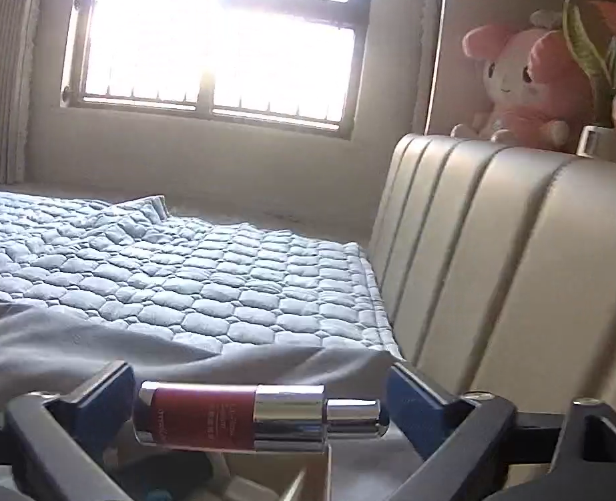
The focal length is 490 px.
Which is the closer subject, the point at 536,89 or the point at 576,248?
the point at 576,248

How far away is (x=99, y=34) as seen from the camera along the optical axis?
2.137 m

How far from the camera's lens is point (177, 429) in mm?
121

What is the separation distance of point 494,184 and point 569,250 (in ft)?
0.701

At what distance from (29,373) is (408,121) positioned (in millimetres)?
1964

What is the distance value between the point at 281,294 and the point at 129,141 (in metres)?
1.609

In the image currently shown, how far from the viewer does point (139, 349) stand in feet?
1.907

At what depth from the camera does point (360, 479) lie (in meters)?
0.438

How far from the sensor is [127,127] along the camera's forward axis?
7.169ft

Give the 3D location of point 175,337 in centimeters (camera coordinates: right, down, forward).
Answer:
(-18.6, 12.3, 68.2)

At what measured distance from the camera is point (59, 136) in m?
2.177

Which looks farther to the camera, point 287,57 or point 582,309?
point 287,57

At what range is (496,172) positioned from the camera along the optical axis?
0.554 m

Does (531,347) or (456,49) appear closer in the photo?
(531,347)

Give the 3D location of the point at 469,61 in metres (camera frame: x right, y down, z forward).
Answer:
(0.449, -0.509, 1.241)

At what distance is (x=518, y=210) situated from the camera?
1.525ft

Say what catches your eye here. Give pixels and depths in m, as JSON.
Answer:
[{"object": "quilted mattress", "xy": [118, 268], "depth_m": 0.903}, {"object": "pink plush toy", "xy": [526, 81], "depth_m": 1.045}]

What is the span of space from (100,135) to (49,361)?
1969 mm
